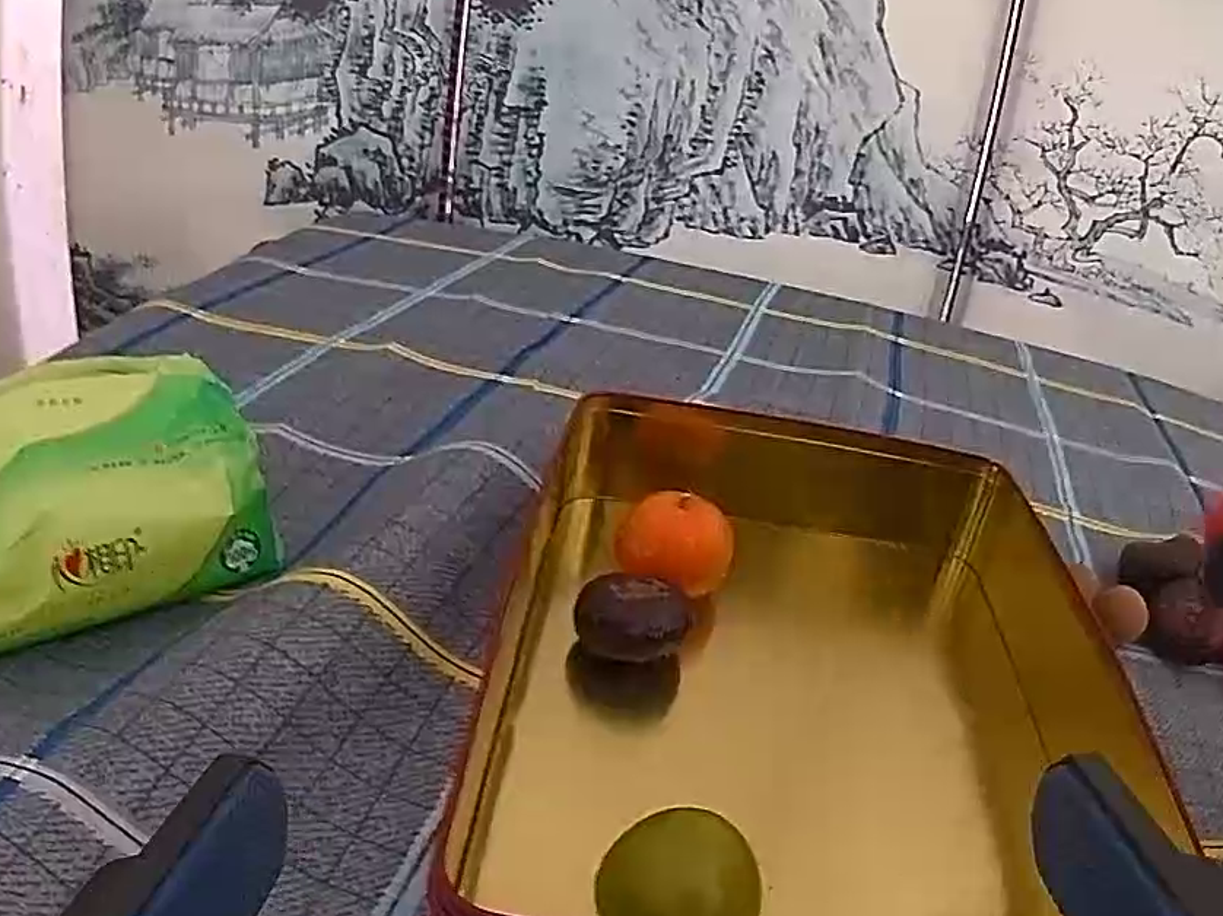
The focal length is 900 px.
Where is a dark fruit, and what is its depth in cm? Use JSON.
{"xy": [631, 620], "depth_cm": 27.1}
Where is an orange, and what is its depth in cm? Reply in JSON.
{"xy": [679, 541], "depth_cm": 30.1}
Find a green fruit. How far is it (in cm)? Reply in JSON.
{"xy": [679, 877], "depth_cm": 18.1}
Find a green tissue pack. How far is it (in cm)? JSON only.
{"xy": [70, 495], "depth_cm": 23.2}
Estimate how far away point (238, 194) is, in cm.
82.6
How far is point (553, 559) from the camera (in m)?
0.316
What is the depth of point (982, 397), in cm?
56.1
